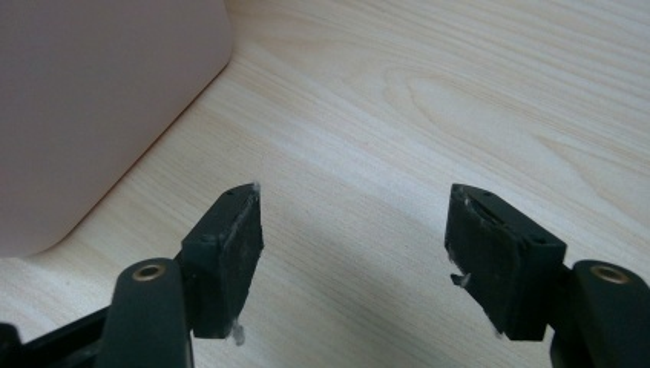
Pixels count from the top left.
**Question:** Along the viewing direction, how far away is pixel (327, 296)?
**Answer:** Seen from the camera, pixel (327, 296) lies at a depth of 13.3 centimeters.

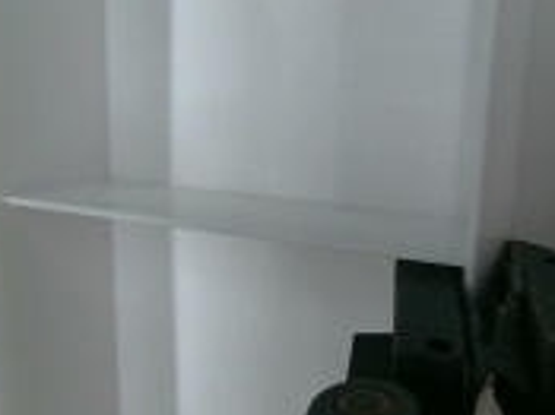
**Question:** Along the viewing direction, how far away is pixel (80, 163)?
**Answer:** Seen from the camera, pixel (80, 163) lies at a depth of 12.3 centimeters.

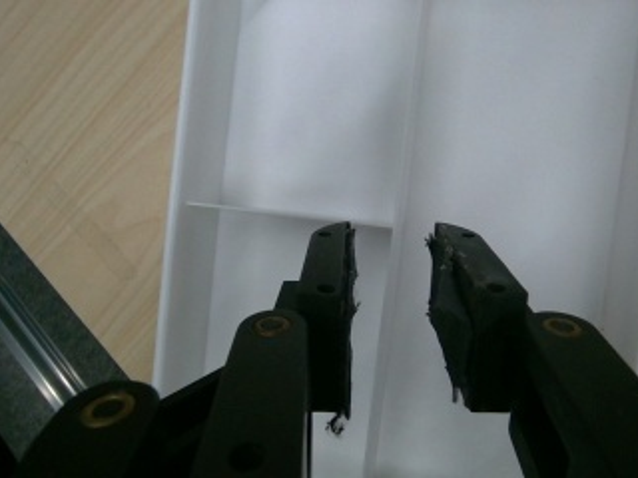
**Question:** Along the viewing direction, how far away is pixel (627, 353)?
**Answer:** Seen from the camera, pixel (627, 353) lies at a depth of 12.5 centimeters.

